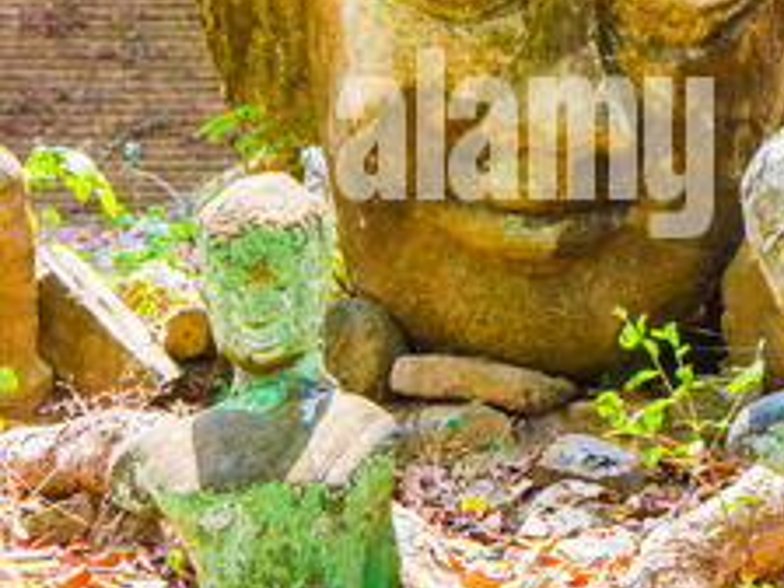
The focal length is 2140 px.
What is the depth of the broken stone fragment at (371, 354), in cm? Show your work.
Edge pixels: (366, 298), (366, 397)
Physical size ≈ 22.1 cm
Size in the image = 397 - 298 = 99 px
Distance = focal length · physical size / size in the image = 2140 · 22.1 / 99 = 477.7 cm
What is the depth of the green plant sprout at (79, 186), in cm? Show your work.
Edge pixels: (26, 186), (113, 186)
Physical size ≈ 21.4 cm
Size in the image = 113 - 26 = 87 px
Distance = focal length · physical size / size in the image = 2140 · 21.4 / 87 = 526.4 cm
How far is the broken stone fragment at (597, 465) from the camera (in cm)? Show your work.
Edge pixels: (538, 454), (647, 472)
Physical size ≈ 23.2 cm
Size in the image = √((647 - 538)² + (472 - 454)²) = 110 px
Distance = focal length · physical size / size in the image = 2140 · 23.2 / 110 = 451.3 cm
